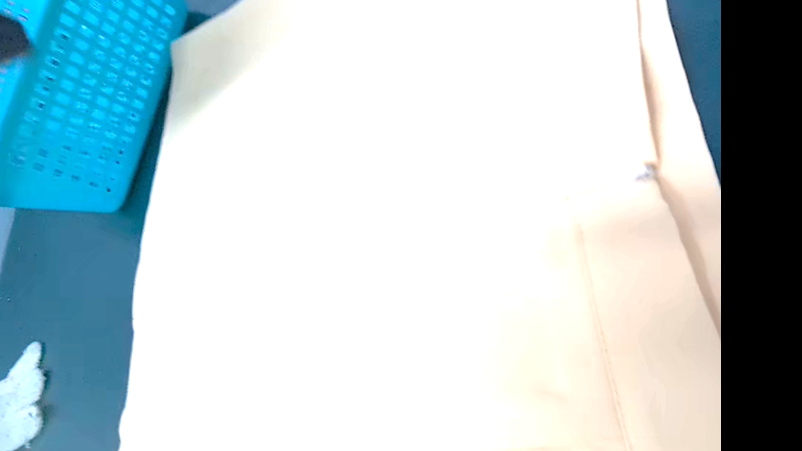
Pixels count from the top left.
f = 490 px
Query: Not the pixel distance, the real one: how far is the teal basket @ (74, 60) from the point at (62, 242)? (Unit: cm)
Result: 21.7 centimeters
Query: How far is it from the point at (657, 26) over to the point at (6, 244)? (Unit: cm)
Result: 79.7 centimeters
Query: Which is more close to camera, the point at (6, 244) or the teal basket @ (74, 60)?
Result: The teal basket @ (74, 60)
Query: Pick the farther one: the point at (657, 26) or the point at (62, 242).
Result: The point at (62, 242)
